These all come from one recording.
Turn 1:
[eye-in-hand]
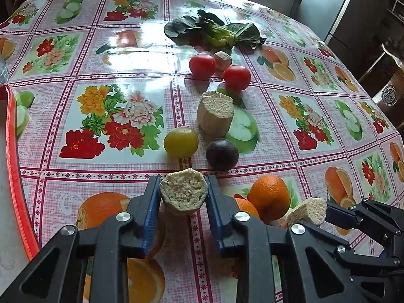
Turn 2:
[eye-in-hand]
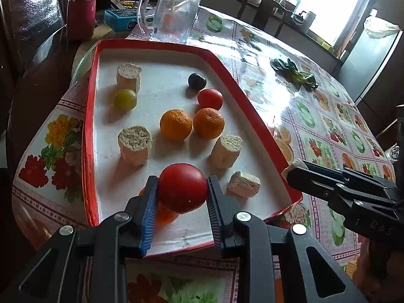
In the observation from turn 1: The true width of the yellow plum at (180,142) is 2.8 centimeters.
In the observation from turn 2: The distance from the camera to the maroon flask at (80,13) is 30.9 centimeters.
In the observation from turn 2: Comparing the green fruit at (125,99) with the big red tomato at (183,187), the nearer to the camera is the big red tomato.
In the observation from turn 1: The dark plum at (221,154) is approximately 2.6 centimeters in width.
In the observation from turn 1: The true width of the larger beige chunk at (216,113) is 3.3 centimeters.
